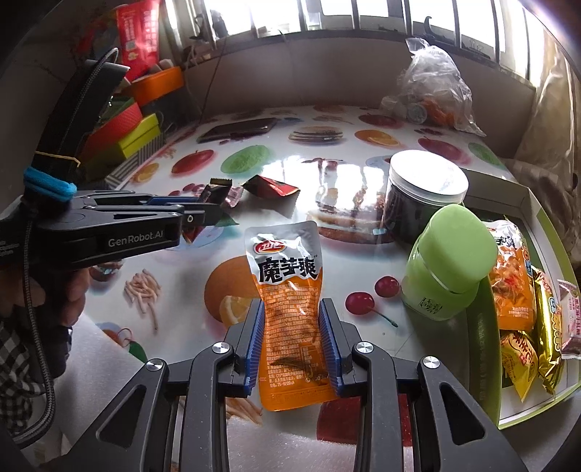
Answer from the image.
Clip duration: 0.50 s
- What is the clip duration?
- 0.50 s
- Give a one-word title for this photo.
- Snacks
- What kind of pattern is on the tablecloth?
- printed fruit and food pictures
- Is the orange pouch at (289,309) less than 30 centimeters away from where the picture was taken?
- yes
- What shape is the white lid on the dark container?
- The white lid is round.
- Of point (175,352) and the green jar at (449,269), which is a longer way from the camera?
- point (175,352)
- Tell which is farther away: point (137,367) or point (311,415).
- point (137,367)
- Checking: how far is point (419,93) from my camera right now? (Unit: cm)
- around 31.7 centimeters
